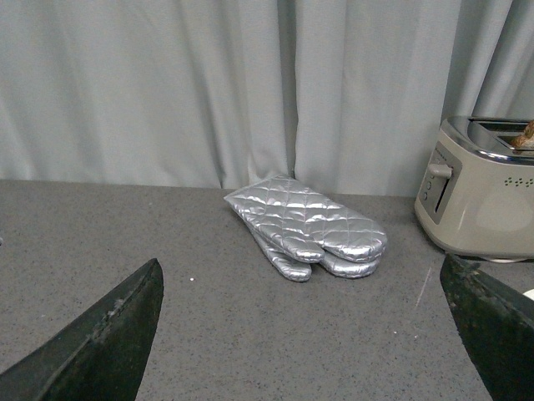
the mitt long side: 285 mm
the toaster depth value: 473 mm
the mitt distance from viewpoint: 558 mm
